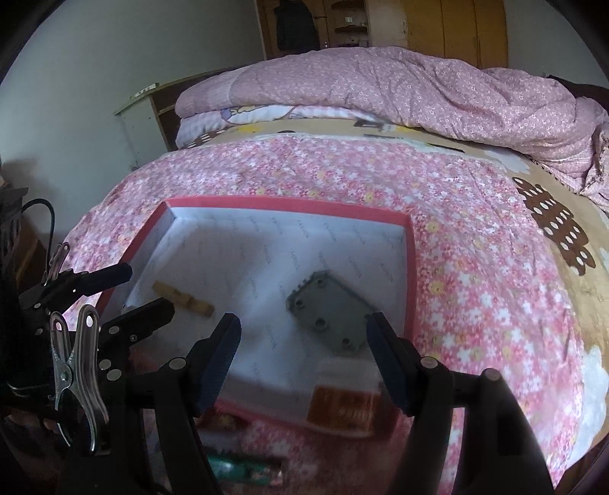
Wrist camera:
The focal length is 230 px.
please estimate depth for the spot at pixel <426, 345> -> 14.8 centimeters
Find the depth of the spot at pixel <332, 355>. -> 15.6 centimeters
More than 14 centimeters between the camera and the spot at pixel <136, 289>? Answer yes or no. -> yes
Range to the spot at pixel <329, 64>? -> 50.2 centimeters
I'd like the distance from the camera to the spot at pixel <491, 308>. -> 13.7 centimeters
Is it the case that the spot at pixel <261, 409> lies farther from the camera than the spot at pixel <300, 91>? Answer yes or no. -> no
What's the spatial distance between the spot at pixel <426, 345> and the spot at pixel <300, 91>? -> 64.9 centimeters
